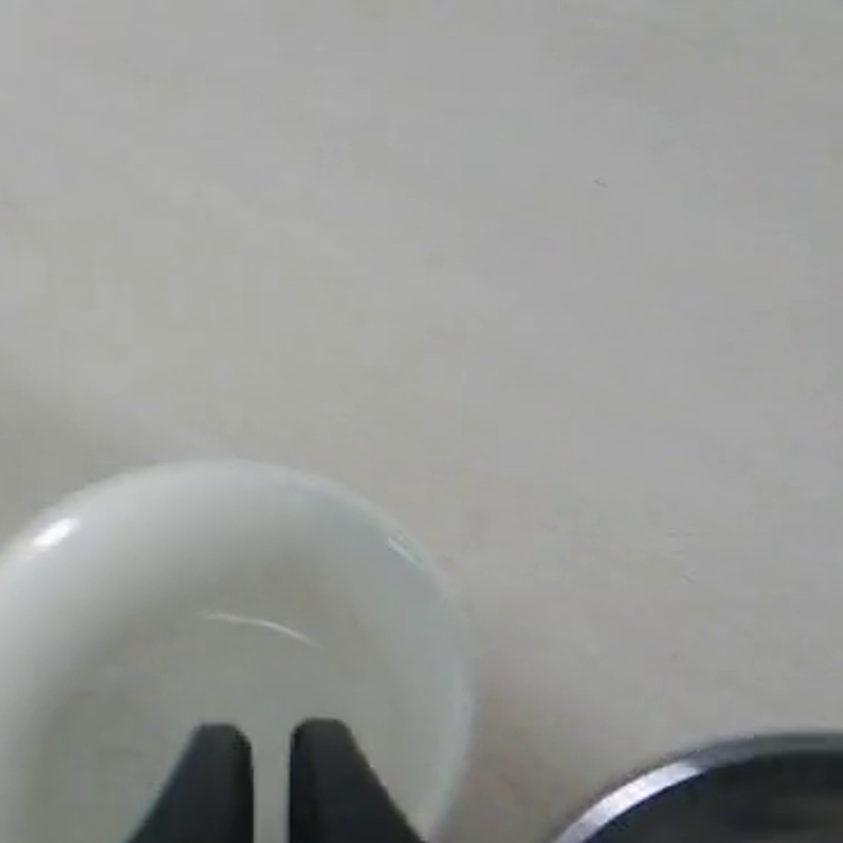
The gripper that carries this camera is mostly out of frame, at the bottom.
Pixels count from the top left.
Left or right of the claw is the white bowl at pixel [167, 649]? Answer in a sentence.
The white bowl at pixel [167, 649] is positioned to the gripper's left.

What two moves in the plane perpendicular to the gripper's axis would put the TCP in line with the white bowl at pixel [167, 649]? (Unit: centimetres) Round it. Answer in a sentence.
The sideways and vertical offset from the gripper's axis to the white bowl at pixel [167, 649] is 3 centimetres to the left and 8 centimetres down.

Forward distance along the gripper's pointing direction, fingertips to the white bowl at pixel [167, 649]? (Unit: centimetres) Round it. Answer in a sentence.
The fingertips would draw even with the white bowl at pixel [167, 649] after a forward move of 18 centimetres.

